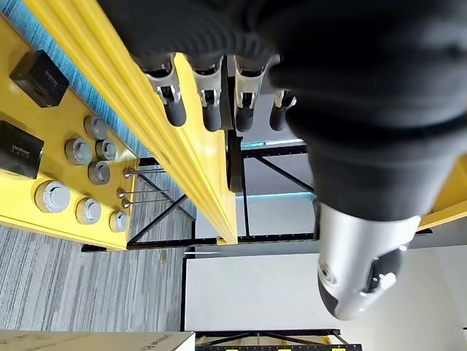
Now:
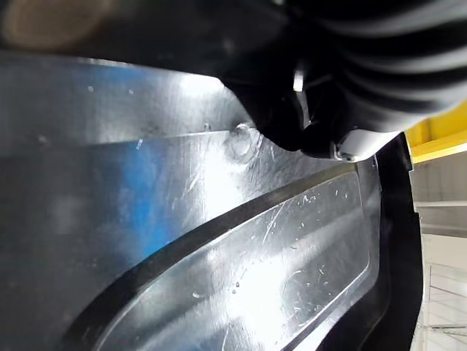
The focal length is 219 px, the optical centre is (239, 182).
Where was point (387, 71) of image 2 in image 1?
on the gripper
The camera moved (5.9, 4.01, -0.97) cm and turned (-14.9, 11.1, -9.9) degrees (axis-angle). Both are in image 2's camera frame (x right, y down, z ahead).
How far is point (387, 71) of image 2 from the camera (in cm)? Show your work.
Match in image 1: it moves with the camera, so can't triangulate
Depth: about 6.4 cm
